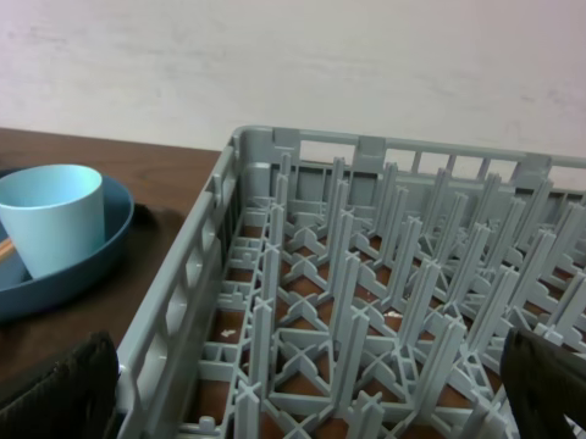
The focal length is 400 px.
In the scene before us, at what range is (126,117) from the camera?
1.997 ft

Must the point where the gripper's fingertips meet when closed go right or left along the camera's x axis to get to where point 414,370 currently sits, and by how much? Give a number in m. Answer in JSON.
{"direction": "right", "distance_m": 0.084}

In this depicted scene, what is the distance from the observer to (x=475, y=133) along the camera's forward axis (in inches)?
22.74

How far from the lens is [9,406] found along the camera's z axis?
0.064m

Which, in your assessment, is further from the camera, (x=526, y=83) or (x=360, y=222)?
(x=526, y=83)

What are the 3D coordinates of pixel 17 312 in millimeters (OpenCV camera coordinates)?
(-198, 67, 286)

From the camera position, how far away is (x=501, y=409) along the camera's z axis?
0.249 metres

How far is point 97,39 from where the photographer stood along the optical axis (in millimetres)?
555

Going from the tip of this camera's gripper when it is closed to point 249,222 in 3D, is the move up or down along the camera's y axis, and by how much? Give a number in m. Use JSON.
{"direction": "up", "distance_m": 0.031}

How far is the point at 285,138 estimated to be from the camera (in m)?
0.429

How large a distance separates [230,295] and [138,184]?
0.833 ft

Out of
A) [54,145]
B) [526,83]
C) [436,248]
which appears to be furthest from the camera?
[54,145]

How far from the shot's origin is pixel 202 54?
554mm

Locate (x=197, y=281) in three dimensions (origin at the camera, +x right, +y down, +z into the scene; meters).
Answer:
(-0.064, 0.041, 0.266)

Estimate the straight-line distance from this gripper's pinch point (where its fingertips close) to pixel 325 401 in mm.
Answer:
176

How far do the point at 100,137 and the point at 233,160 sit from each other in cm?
35.2

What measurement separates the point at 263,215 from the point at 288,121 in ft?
0.678

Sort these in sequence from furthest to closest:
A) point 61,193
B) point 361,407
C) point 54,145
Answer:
point 54,145 → point 61,193 → point 361,407

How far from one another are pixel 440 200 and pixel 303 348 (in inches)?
8.70

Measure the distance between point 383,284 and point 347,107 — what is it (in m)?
0.300

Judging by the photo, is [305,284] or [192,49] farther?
[192,49]

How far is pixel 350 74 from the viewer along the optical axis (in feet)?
1.809

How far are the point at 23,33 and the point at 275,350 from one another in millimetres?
583

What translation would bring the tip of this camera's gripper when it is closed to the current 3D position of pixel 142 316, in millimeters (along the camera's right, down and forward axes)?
(-73, 12, 94)

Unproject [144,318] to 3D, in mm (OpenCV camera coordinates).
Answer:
(-70, 47, 188)

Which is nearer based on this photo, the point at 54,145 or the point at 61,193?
the point at 61,193

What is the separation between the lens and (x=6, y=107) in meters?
0.616
